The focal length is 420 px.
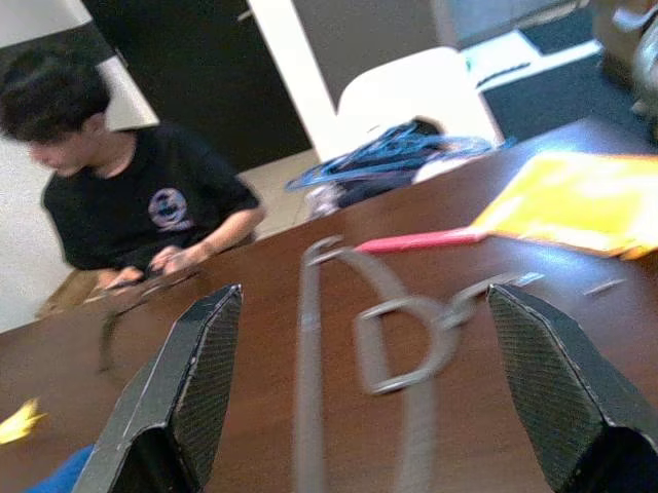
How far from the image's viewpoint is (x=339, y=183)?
0.758 m

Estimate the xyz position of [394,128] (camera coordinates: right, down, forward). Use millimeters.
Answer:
(135, -216, 810)

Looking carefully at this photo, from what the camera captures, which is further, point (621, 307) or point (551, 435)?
point (621, 307)

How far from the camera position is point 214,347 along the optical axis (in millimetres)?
86

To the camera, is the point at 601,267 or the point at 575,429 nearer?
the point at 575,429

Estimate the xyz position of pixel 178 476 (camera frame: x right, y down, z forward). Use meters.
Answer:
(-0.025, 0.040, 0.070)

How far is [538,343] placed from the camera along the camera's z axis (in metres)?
0.085

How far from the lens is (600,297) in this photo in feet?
0.948

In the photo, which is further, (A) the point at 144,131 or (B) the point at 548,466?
(A) the point at 144,131

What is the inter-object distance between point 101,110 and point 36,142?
12.7 centimetres

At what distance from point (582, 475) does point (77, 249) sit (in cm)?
108.2

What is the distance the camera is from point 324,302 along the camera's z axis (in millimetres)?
400

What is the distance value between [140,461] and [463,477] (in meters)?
0.226

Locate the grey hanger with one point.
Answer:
(309, 350)

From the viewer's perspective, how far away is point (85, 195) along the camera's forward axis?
36.12 inches

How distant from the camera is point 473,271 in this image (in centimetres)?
35.7

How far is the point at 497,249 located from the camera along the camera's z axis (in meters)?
0.367

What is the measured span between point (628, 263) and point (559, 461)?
0.288m
